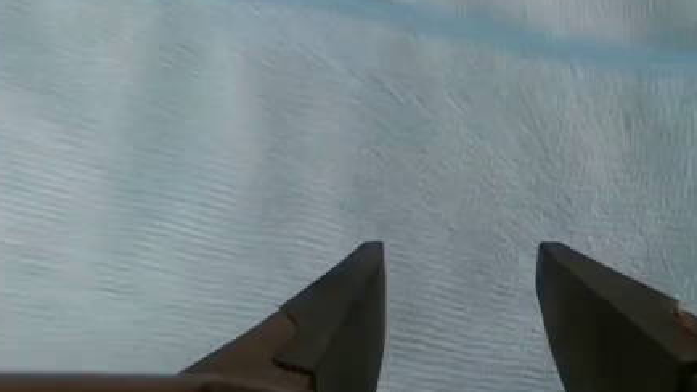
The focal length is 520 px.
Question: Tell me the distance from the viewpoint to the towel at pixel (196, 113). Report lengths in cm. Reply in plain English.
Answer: 12.9 centimetres or so.

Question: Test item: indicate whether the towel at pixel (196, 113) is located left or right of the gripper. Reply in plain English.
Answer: Left for the towel at pixel (196, 113).

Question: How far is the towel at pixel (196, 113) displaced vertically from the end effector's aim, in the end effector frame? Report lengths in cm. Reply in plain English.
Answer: You need 2.8 centimetres up.

